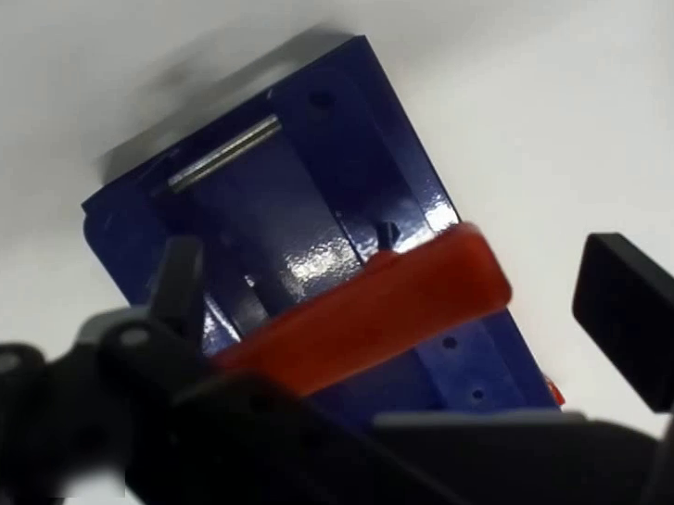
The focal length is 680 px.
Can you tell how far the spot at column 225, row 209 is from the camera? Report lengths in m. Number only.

0.275

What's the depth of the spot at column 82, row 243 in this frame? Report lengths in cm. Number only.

31.3

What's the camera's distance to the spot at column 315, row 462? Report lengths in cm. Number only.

7.8

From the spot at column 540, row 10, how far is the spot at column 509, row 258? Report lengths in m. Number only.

0.109

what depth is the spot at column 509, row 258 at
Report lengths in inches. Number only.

12.6

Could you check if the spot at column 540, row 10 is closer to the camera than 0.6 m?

Yep.

